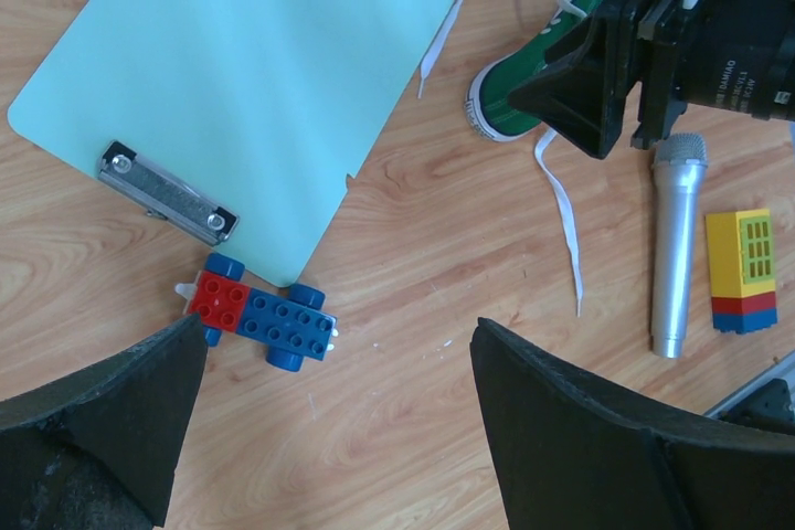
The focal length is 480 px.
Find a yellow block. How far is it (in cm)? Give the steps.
Position in the image: (724, 260)
Edges: (737, 212), (743, 297)
Size in the image = √((743 - 737)² + (297 - 212)²) = 85 px
Physical size ≈ 9.6 cm
Distance from the camera = focal length × physical size / size in the image = 480 × 9.6 / 85 = 54.2 cm
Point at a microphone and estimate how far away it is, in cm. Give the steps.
Position in the image: (679, 166)
Edges: (677, 357), (680, 134)
Size in the image = √((680 - 677)² + (357 - 134)²) = 223 px
Physical size ≈ 23.1 cm
Distance from the camera = focal length × physical size / size in the image = 480 × 23.1 / 223 = 49.7 cm
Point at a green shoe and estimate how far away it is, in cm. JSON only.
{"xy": [497, 120], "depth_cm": 40.5}
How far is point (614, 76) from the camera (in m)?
0.242
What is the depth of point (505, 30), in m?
0.446
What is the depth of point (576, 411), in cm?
8.4
